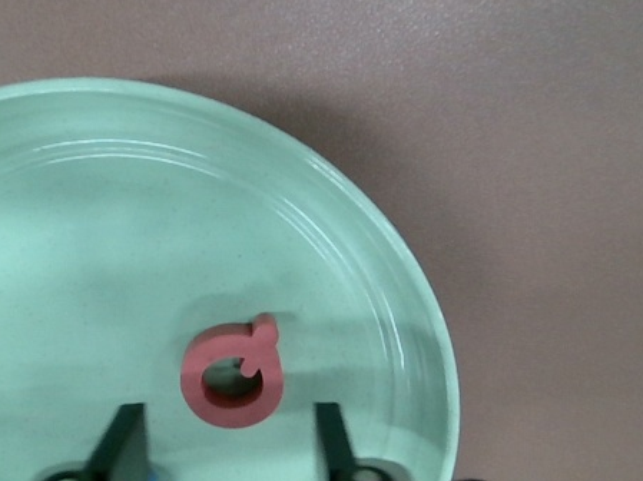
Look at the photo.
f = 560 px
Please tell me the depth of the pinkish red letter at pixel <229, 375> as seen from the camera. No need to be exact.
18 cm.

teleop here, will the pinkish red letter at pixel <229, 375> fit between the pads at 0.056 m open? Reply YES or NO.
YES.

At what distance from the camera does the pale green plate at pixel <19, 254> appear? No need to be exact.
17 cm.

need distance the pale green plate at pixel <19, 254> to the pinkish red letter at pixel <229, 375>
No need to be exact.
7 cm.

